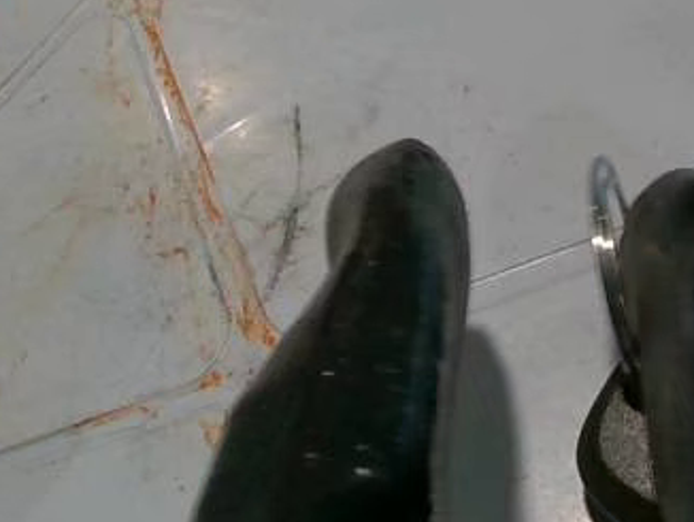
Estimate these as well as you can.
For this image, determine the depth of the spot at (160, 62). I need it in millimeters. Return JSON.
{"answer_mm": 176}

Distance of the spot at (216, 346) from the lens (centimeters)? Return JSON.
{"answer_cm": 13.3}

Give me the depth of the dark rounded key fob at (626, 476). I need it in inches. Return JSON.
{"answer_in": 3.9}

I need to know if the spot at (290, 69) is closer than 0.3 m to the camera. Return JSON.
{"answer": true}

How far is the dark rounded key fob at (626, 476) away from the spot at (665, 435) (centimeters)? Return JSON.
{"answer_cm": 0.9}

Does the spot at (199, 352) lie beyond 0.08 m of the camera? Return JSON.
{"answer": true}

